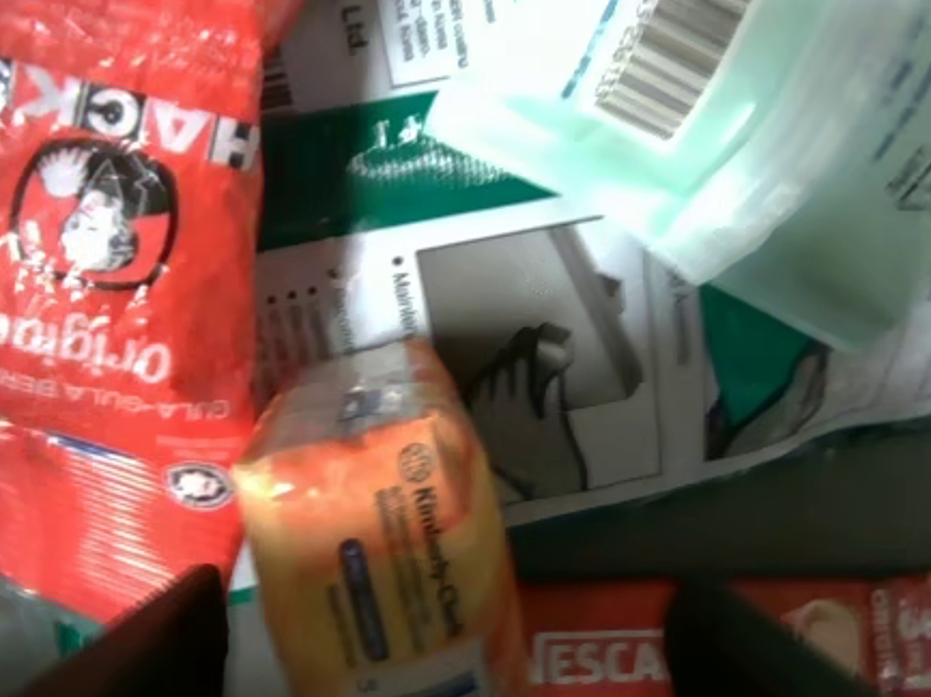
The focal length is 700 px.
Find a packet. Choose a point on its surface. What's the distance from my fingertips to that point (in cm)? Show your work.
Where the fingertips would meet: pixel (434, 604), depth ≈ 9.5 cm
Packet: pixel (362, 472), depth ≈ 6.5 cm
Forward = object depth − fingertip depth = 6.5 − 9.5 = -3.0 cm
Right of the fingertips ≈ -0.6 cm
Down from the fingertips ≈ -2.3 cm
Straight-line distance = √(forward² + right² + down²) = √((-3.0)² + (-0.6)² + (-2.3)²) = 3.8 cm
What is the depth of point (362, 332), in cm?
11.0
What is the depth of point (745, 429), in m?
0.12
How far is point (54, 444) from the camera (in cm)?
8.5
